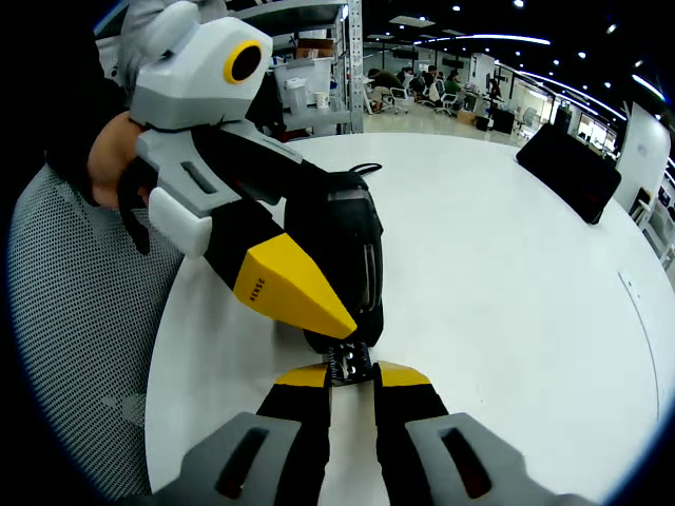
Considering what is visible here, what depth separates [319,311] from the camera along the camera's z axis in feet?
0.262

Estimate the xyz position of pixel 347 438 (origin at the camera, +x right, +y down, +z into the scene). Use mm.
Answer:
(1, 97, 92)

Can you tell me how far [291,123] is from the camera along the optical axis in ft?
2.574

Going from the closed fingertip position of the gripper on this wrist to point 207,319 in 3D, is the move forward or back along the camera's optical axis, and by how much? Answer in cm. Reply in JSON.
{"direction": "forward", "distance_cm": 2.0}

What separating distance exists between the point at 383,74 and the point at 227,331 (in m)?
4.628

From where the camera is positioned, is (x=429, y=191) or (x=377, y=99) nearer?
(x=429, y=191)

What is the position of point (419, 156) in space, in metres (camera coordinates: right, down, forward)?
(0.120, -0.167, 0.325)

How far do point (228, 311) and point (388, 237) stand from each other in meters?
0.148

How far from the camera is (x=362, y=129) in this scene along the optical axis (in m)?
0.808

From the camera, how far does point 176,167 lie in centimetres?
6.7

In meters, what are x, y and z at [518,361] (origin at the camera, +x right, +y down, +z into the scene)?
(0.120, 0.071, 0.109)

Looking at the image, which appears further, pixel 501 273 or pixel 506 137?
pixel 506 137

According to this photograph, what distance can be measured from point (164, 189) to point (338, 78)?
1489 mm

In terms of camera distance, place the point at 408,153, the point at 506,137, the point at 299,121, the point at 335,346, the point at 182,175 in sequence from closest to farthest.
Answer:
the point at 182,175 → the point at 335,346 → the point at 408,153 → the point at 299,121 → the point at 506,137

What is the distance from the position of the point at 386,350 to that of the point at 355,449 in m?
0.065

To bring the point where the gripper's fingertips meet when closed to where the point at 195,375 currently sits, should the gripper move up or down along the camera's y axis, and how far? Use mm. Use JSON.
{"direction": "down", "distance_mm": 20}

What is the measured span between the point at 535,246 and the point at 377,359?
0.211 m

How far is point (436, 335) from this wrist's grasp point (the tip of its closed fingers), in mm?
56

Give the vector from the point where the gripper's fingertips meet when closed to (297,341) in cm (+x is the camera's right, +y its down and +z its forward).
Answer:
(-3.5, -0.9, 1.0)

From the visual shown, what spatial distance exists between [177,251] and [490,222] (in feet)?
1.174

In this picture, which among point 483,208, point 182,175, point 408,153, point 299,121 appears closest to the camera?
point 182,175

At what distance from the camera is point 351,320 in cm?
8.7

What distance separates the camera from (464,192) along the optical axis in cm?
24.8

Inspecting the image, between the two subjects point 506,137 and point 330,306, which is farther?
point 506,137

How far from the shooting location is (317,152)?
35.1cm

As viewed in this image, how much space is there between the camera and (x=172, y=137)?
0.073m

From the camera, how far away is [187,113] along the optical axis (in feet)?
0.236
